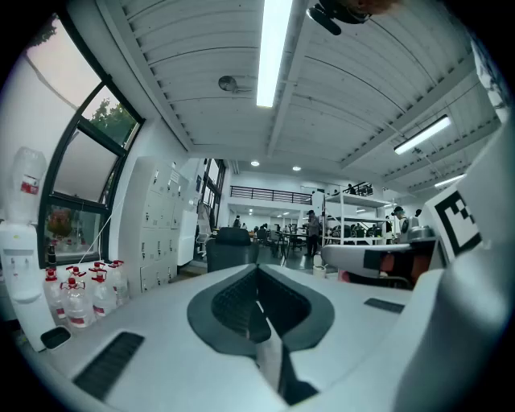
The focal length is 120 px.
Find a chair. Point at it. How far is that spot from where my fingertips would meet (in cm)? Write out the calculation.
Where the fingertips would meet: pixel (265, 261), depth ≈ 11.0 cm
Chair: pixel (232, 249), depth ≈ 113.2 cm
Ahead = object depth − fingertip depth = 113.2 − 11.0 = 102.2 cm
Right of the fingertips ≈ -24.6 cm
Down from the fingertips ≈ 36.5 cm
Distance = √(ahead² + right² + down²) = √(102.2² + (-24.6)² + 36.5²) = 111.3 cm
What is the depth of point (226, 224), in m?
4.867
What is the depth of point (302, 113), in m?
1.537
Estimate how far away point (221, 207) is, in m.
4.976
